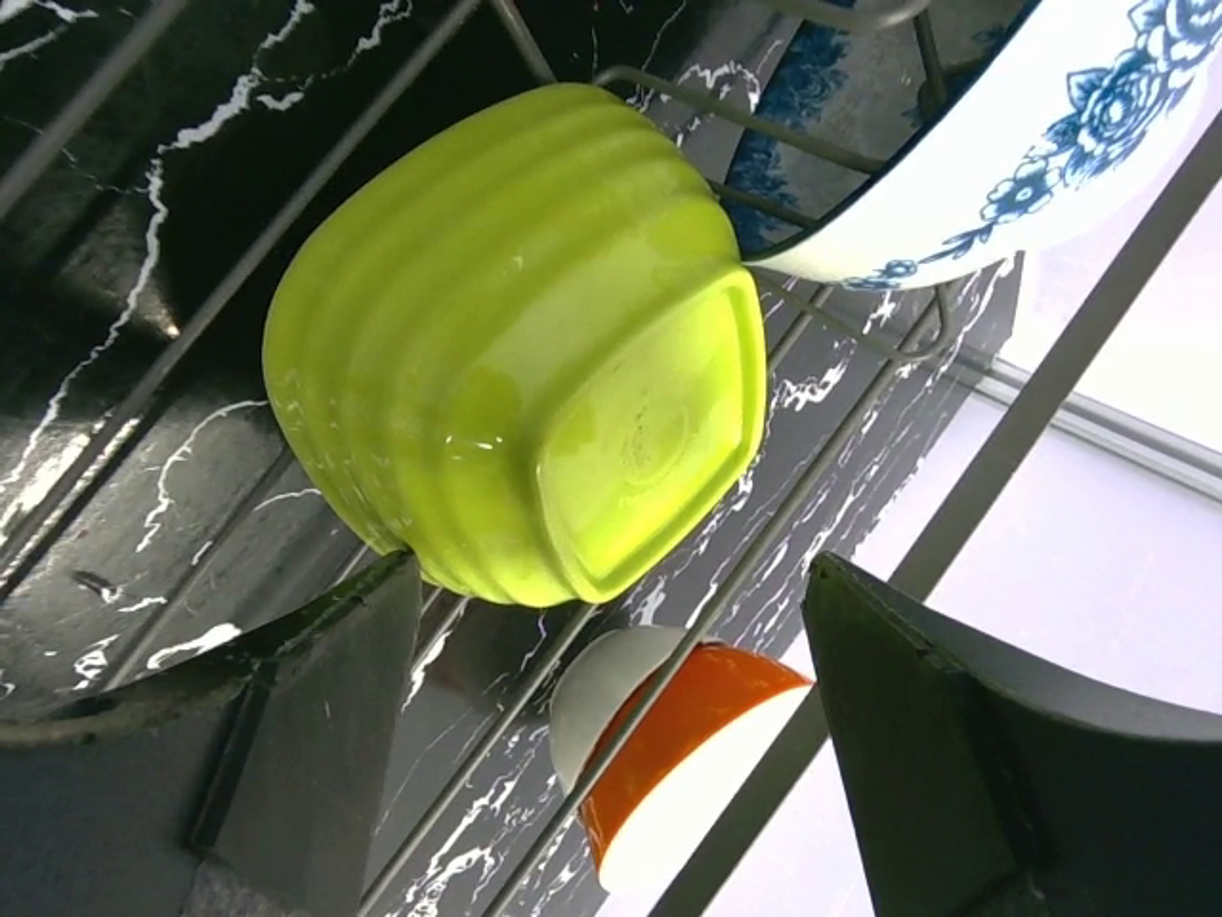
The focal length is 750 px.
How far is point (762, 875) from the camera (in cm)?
60.7
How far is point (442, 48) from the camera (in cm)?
14.9
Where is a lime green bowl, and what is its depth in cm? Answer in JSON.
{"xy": [516, 339], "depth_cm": 11.2}
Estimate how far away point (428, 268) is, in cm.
11.3
